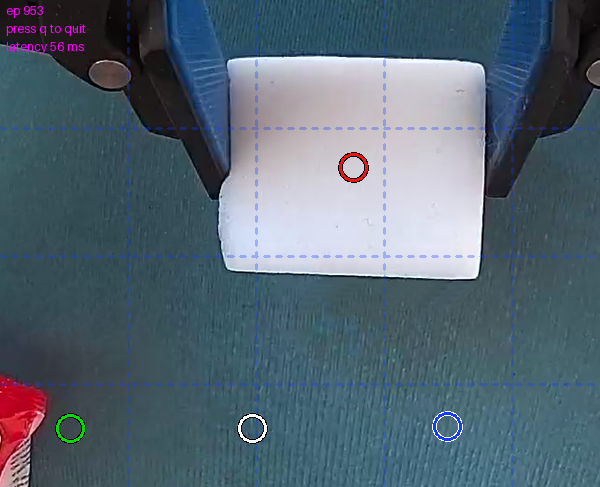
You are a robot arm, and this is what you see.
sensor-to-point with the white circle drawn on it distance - 17 centimeters.
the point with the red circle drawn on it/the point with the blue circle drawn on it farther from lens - The point with the blue circle drawn on it.
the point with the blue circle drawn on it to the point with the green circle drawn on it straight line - 13 centimeters.
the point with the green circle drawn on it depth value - 18 centimeters.
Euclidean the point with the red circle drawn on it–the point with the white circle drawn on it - 10 centimeters.
